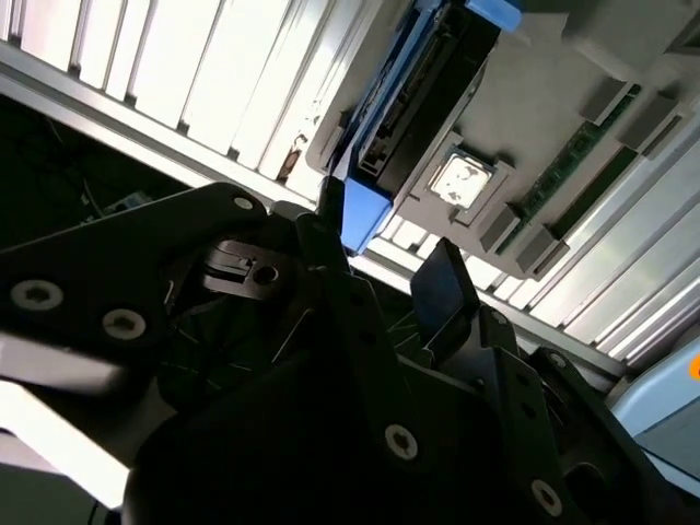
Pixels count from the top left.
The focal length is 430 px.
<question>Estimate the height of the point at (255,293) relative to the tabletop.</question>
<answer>23.0 centimeters</answer>
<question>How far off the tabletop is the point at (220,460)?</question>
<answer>27.7 centimeters</answer>
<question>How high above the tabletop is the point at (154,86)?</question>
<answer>0.0 centimeters</answer>
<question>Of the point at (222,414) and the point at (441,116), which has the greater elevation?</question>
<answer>The point at (222,414)</answer>
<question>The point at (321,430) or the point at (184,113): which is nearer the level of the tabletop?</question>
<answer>The point at (184,113)</answer>
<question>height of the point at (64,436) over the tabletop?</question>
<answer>27.5 centimeters</answer>
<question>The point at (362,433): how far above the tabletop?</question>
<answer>27.1 centimeters</answer>
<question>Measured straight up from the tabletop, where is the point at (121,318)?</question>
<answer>26.2 centimeters</answer>
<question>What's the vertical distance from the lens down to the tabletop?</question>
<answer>31.3 centimeters</answer>
